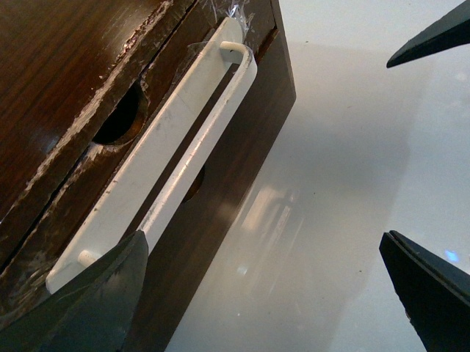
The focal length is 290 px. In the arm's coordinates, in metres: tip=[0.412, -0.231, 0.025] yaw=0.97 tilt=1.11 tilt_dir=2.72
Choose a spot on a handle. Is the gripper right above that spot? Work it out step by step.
Handle: pixel (100, 232)
Going straight down, the gripper lands at: (316, 315)
Offset right in the picture: about -0.094 m
Offset up in the picture: about 0.023 m
Picture right, in the arm's axes = (cos(yaw), sin(yaw)) = (cos(0.97), sin(0.97)) = (0.565, 0.825)
Picture up, in the arm's axes = (-sin(yaw), cos(yaw)) = (-0.825, 0.565)
Move = offset right * picture right + offset up * picture up = -0.094 * (0.565, 0.825) + 0.023 * (-0.825, 0.565) = (-0.072, -0.065) m
Target = tip + move = (0.412, -0.231) + (-0.072, -0.065) = (0.340, -0.296) m
Length of the move = sqrt((-0.072)^2 + (-0.065)^2) = 0.097 m
Lined up (within 0.02 m)? 0.097 >= 0.02, so no
